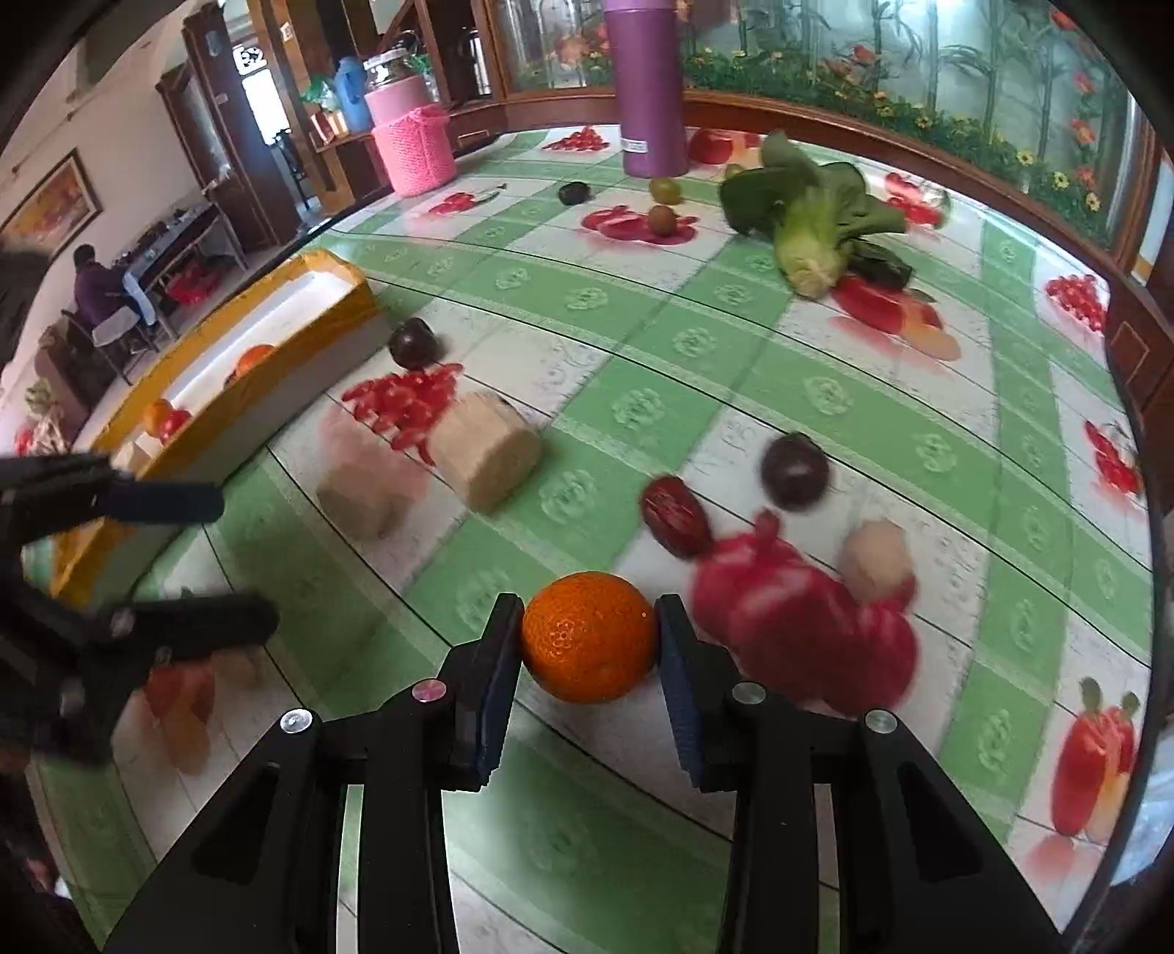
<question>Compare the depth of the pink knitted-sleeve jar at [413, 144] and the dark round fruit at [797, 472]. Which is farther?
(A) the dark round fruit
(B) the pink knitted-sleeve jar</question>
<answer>B</answer>
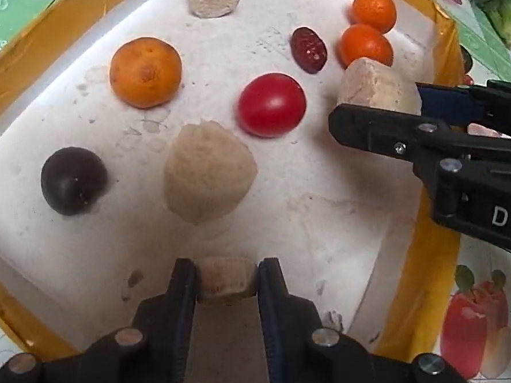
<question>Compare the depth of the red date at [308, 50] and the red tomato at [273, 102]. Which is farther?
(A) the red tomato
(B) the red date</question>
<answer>B</answer>
